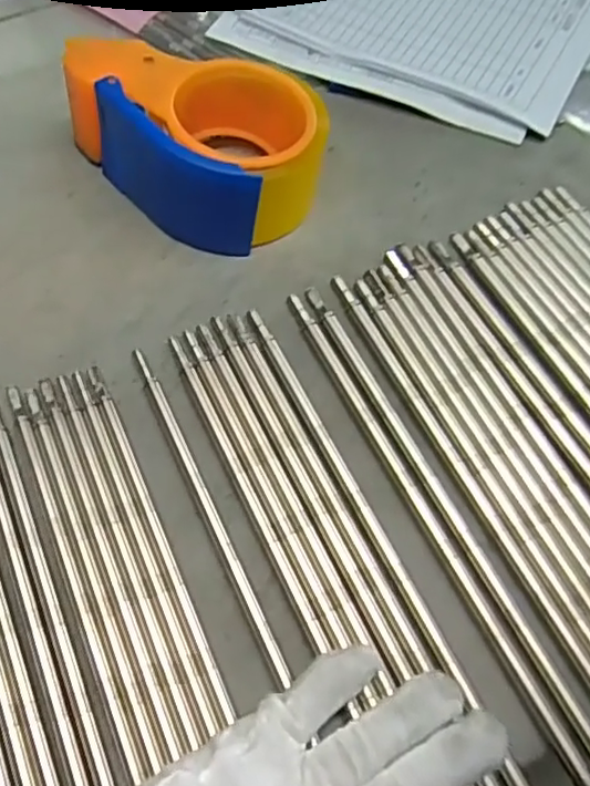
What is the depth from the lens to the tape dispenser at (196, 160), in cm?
37.0
